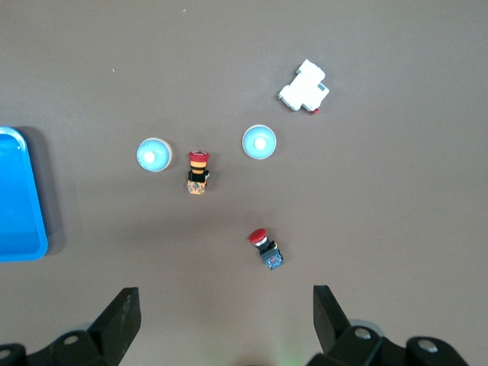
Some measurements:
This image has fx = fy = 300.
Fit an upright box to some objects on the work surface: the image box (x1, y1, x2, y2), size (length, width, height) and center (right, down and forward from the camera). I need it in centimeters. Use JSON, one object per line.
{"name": "toy figurine", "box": [187, 151, 210, 194], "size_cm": [7.9, 3.9, 3.1], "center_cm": [-8.5, -2.0, 56.0]}
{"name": "toy figurine", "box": [249, 229, 284, 270], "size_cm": [8.1, 3.9, 3.2], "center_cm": [4.5, 12.8, 58.8]}

